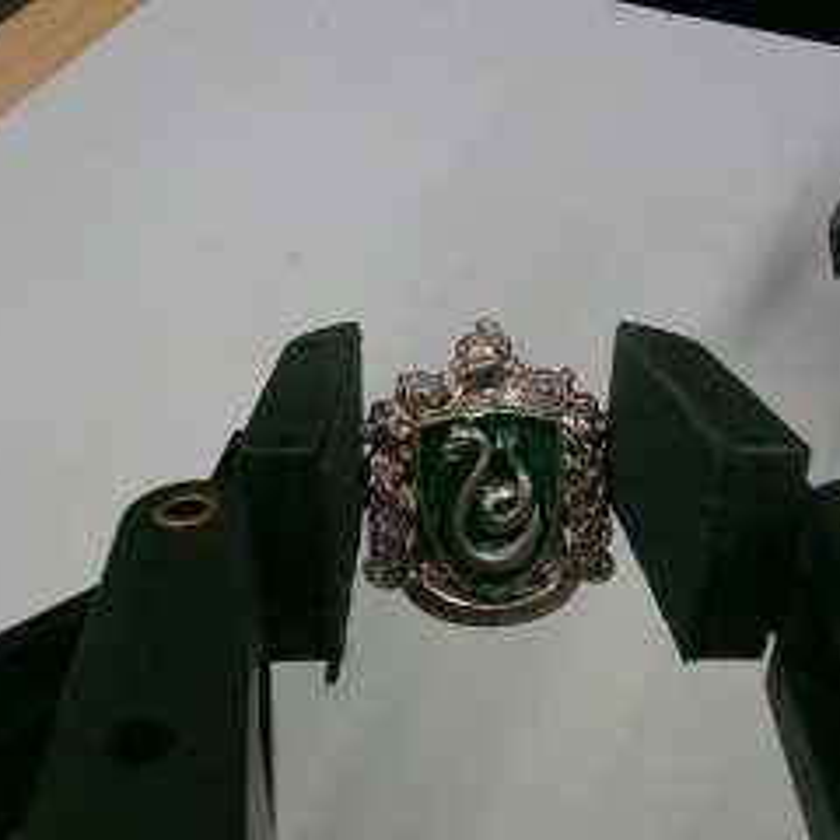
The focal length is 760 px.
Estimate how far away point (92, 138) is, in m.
0.34
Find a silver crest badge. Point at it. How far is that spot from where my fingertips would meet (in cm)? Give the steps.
Where the fingertips would meet: pixel (501, 433), depth ~ 11.2 cm
Silver crest badge: pixel (488, 519), depth ~ 8.9 cm
Forward = object depth - fingertip depth = 8.9 - 11.2 = -2.3 cm
Right of the fingertips ~ -0.4 cm
Down from the fingertips ~ 1.0 cm
Straight-line distance = sqrt(forward**2 + right**2 + down**2) = sqrt((-2.3)**2 + (-0.4)**2 + 1.0**2) = 2.5 cm
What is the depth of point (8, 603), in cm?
22.8
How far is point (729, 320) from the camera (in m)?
0.26
